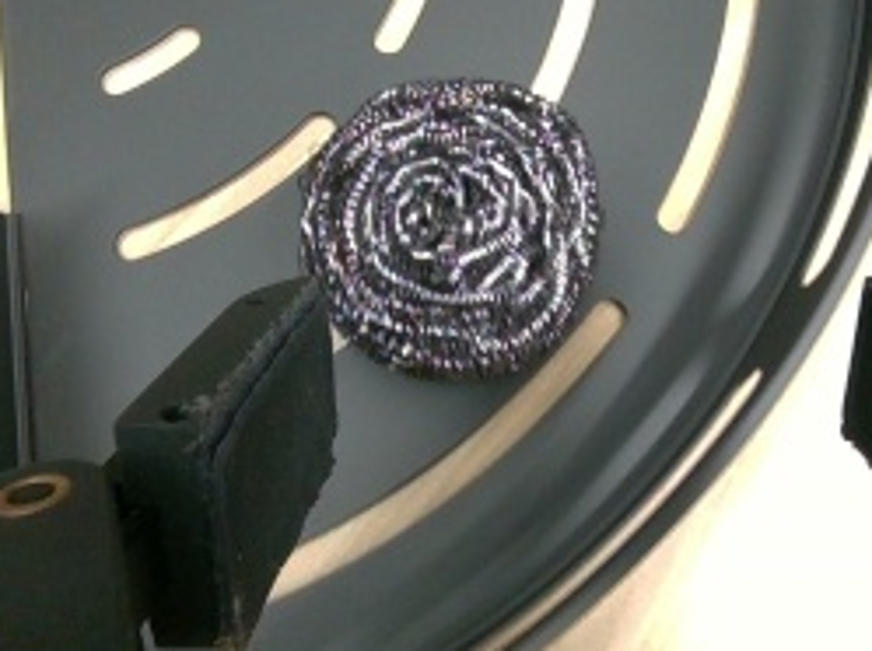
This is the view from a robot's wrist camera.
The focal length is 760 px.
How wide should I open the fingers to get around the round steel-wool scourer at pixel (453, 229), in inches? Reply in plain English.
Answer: Measured across, the round steel-wool scourer at pixel (453, 229) comes to 2.1in.
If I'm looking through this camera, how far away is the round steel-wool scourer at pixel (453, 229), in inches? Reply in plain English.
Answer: The camera's distance to the round steel-wool scourer at pixel (453, 229) comes out to 5.2in.
